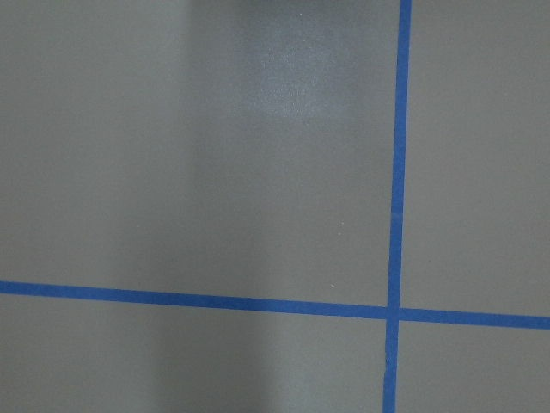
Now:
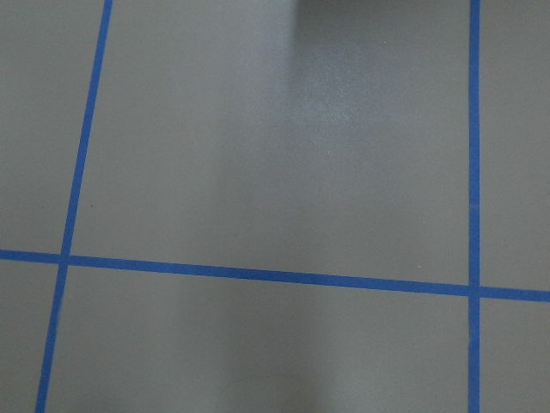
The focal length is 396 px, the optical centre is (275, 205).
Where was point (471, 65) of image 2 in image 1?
[400, 47]
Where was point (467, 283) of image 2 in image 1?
[385, 304]
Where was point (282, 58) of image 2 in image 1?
[176, 30]
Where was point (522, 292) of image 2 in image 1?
[445, 313]
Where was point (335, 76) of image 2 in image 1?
[240, 55]
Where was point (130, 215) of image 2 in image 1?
out of view
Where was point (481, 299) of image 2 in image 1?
[400, 323]
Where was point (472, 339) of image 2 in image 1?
[388, 368]
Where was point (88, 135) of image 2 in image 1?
out of view
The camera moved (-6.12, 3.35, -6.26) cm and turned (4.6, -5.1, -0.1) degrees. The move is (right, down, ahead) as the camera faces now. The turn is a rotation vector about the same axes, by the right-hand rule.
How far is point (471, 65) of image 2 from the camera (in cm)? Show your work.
In image 1: (400, 47)
Lens distortion: small
With the camera's turn undone = (400, 47) rotated by (-4.6, 5.1, 0.1) degrees = (436, 79)
Disparity in x = 436 - 471 = -35 px
Pixels from centre = 436 - 275 = 161 px
Depth = (focal length * move right - pixels from centre * move ahead) / disparity = (396 * (-6.12) - 161 * (-6.26)) / (-35) = (-2423.52 - (-1007.86)) / (-35) = -1415.66 / (-35) = 40.4 cm
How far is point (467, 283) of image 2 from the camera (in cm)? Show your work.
In image 1: (385, 304)
Lens distortion: small
With the camera's turn undone = (385, 304) rotated by (-4.6, 5.1, 0.1) degrees = (427, 342)
Disparity in y = 342 - 283 = 59 px
Pixels from centre = 342 - 205 = 137 px
Depth = (focal length * move down - pixels from centre * move ahead) / disparity = (396 * 3.35 - 137 * (-6.26)) / 59 = (1326.6 - (-857.62)) / 59 = 2184.22 / 59 = 37.0 cm
